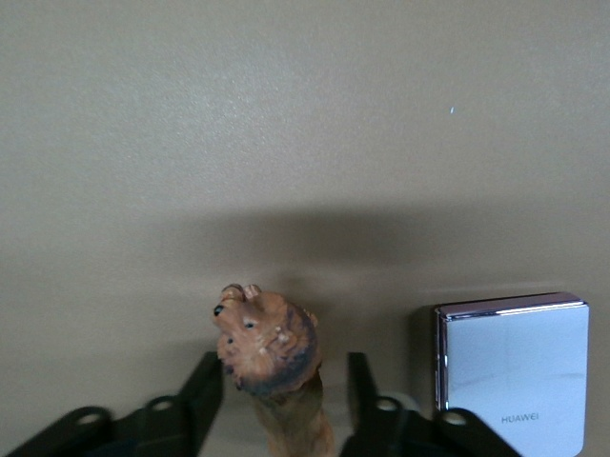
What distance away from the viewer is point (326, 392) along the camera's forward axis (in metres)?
0.20

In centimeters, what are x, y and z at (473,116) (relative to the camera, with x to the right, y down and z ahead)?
(8.0, -5.6, 17.8)

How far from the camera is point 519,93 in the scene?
6.96 inches

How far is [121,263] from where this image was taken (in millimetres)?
183

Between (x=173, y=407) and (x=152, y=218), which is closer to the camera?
(x=173, y=407)

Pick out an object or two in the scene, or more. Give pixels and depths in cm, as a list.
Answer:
- lion statue (271, 357): 11.5 cm

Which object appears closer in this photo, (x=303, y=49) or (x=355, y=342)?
(x=303, y=49)

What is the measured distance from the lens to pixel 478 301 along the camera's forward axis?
0.627ft

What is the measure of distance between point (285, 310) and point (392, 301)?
8.4 centimetres

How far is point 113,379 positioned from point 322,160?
0.516ft

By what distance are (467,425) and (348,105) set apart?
0.14m

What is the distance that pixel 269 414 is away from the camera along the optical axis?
14.6 cm

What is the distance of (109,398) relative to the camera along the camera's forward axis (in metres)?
0.19

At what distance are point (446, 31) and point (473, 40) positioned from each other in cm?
1.3

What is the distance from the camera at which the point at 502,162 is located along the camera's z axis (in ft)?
0.60

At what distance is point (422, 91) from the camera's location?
0.17 metres

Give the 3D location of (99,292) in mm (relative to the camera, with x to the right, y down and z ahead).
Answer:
(-105, 30, 185)
